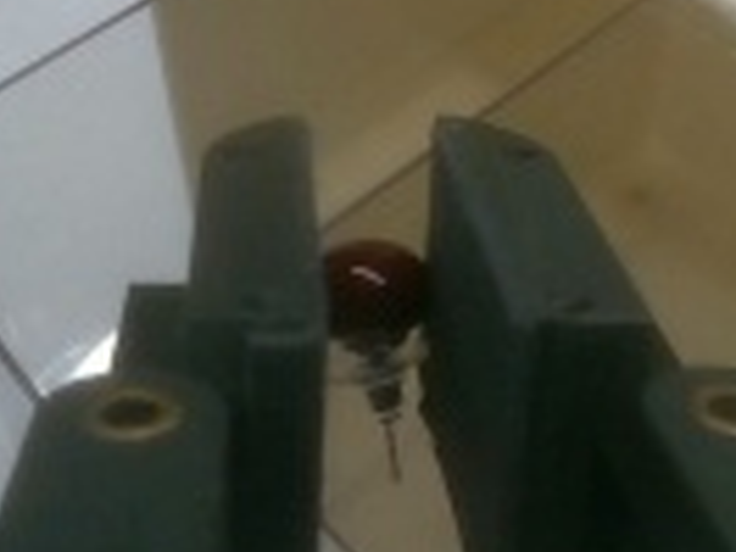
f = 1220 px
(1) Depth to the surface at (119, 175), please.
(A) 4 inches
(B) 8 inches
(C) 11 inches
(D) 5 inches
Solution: (B) 8 inches
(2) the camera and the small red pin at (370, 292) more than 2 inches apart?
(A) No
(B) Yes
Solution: (B) Yes
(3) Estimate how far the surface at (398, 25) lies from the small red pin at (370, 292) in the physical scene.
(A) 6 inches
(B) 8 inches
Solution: (A) 6 inches
